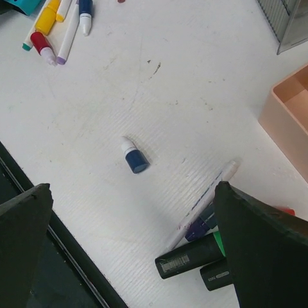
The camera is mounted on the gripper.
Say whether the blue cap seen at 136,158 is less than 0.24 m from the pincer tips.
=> Yep.
